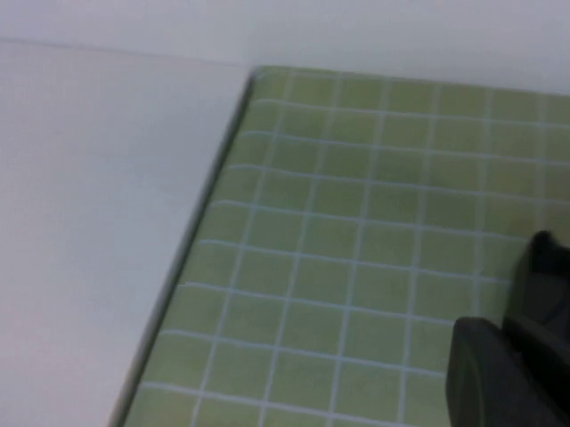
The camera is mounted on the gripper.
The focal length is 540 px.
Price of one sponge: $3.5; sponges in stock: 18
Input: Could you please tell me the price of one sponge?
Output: $3.5
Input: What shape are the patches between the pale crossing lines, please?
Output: They are four-sided, like squares or rectangles.
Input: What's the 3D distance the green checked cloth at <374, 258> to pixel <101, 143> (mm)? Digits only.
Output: 321
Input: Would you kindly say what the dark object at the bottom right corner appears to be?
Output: Part of a black gripper
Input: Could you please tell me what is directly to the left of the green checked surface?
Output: A plain pale surface
